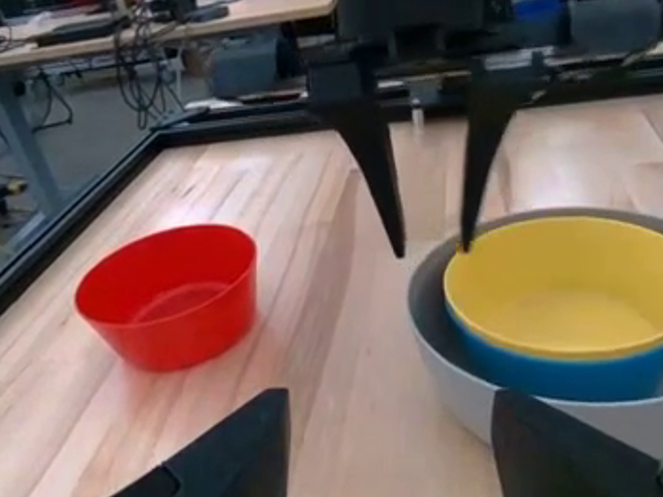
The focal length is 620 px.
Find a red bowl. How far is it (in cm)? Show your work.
Position in the image: (168, 291)
Edge pixels: (94, 325), (255, 272)
Apparent size = sqrt((255 - 94)^2 + (325 - 272)^2) = 169 px
True size ≈ 10.9 cm
Depth = focal length * true size / apparent size = 620 * 10.9 / 169 = 40.0 cm
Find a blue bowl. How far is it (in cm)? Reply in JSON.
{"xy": [624, 378], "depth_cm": 25.6}
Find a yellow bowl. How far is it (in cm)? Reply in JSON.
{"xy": [576, 289], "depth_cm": 33.9}
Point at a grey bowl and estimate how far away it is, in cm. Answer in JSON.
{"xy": [658, 423], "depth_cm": 23.4}
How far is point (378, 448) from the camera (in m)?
0.30
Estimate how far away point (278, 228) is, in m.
0.51
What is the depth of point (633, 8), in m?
0.23
